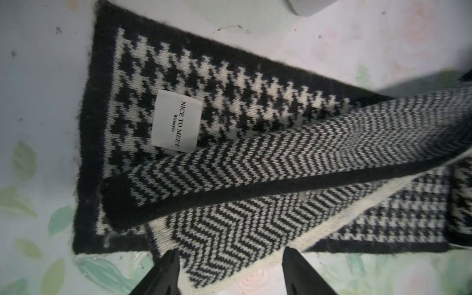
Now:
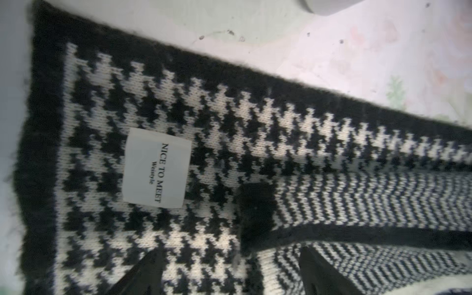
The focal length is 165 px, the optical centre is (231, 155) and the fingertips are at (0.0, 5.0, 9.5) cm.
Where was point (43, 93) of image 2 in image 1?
[100, 62]
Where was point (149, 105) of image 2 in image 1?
[172, 74]
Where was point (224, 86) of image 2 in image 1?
[226, 62]
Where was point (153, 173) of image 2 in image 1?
[174, 123]
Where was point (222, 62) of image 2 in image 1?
[224, 45]
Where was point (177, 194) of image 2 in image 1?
[191, 141]
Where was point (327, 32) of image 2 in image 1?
[309, 29]
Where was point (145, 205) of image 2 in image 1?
[167, 149]
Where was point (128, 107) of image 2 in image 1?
[157, 74]
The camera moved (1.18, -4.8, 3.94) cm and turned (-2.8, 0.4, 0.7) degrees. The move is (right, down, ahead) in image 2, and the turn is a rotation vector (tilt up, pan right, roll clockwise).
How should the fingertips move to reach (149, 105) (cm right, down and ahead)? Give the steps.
In image 1: (172, 74)
Lens distortion: small, but non-square pixels can throw off triangulation
Depth ~ 10.8 cm
Right of the camera ~ -5.3 cm
Down from the camera ~ -3.0 cm
From the fingertips = (right, down, depth) - fingertips = (-5.3, -3.0, 10.8) - (0.0, 5.0, 9.5) = (-5.3, -8.0, 1.3) cm
If I closed now, would that point be between the fingertips? no
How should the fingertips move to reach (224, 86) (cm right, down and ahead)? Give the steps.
In image 1: (226, 62)
Lens distortion: small, but non-square pixels can throw off triangulation
Depth ~ 11.8 cm
Right of the camera ~ -0.5 cm
Down from the camera ~ -4.6 cm
From the fingertips = (right, down, depth) - fingertips = (-0.5, -4.6, 11.8) - (0.0, 5.0, 9.5) = (-0.5, -9.6, 2.3) cm
If I closed now, would that point be between the fingertips? no
